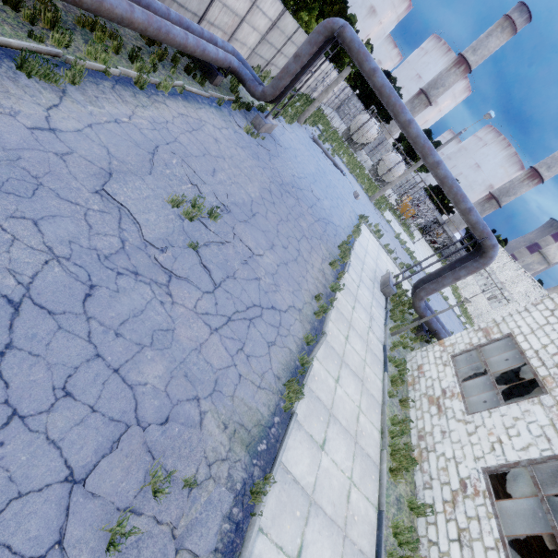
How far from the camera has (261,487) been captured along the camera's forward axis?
470 cm

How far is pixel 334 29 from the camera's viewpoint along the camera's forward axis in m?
11.5

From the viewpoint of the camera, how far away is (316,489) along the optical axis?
5.55 m

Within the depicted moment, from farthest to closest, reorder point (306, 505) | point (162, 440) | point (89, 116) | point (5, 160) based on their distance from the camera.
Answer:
point (89, 116)
point (306, 505)
point (5, 160)
point (162, 440)

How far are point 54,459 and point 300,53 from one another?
14.7 metres

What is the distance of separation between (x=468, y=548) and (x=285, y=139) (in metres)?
17.8

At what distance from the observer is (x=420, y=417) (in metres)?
9.72

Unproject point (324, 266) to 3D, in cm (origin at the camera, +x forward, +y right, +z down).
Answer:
(1145, 177, -50)

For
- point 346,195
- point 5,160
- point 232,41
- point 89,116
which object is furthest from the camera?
point 346,195

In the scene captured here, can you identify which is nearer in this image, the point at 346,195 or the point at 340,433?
the point at 340,433

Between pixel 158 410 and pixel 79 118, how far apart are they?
5999 mm

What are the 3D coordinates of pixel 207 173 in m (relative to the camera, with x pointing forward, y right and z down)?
(8.60, -2.07, -3.04)

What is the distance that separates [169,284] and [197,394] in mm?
2066

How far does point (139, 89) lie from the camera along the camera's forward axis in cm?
841

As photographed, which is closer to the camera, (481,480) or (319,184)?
(481,480)

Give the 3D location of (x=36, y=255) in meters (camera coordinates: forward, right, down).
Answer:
(4.18, -3.38, -0.33)

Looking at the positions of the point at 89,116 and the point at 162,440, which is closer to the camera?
the point at 162,440

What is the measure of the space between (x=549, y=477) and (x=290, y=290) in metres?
14.9

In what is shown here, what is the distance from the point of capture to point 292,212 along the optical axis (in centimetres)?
1198

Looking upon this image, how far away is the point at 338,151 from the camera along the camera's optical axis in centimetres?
2782

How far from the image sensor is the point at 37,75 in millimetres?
5854

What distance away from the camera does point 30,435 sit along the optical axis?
319 centimetres

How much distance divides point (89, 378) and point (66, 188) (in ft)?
10.8
